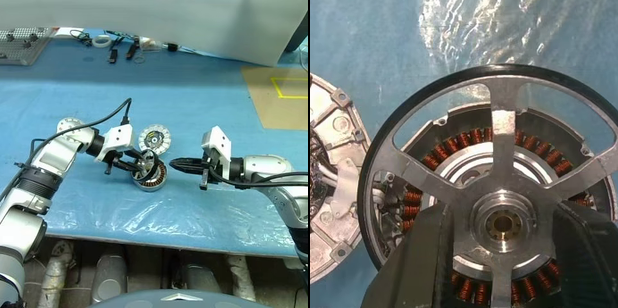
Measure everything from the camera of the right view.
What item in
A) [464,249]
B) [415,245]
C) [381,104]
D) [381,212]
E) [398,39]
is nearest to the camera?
[415,245]

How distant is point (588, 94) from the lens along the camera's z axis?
0.096m

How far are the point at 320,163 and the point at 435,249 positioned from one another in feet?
0.268

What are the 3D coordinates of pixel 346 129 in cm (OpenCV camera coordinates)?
(-4.6, -0.9, 14.0)

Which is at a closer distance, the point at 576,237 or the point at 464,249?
the point at 576,237

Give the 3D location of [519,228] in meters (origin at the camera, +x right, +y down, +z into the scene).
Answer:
(0.016, 0.022, 0.104)

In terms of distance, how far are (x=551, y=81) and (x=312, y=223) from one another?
0.098 meters

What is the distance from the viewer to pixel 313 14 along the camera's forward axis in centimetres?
24.7

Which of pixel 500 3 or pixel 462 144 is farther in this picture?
pixel 500 3

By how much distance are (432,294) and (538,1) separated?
8.85 inches

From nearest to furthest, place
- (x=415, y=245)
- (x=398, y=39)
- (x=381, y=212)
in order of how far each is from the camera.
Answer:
(x=415, y=245)
(x=381, y=212)
(x=398, y=39)

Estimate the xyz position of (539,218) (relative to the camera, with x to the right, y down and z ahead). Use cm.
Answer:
(2.3, 1.9, 10.4)

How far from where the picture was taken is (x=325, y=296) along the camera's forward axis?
16.0 cm

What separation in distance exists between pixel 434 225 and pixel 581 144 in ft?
0.316

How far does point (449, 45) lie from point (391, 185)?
0.394 ft

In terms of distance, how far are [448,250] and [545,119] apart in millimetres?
97

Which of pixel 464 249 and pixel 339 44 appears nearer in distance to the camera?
pixel 464 249

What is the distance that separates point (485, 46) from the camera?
225mm

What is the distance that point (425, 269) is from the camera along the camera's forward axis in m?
0.069

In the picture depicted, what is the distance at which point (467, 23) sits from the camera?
9.20 inches

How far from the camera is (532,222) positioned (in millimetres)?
103

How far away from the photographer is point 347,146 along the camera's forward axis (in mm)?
139

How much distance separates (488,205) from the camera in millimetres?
103
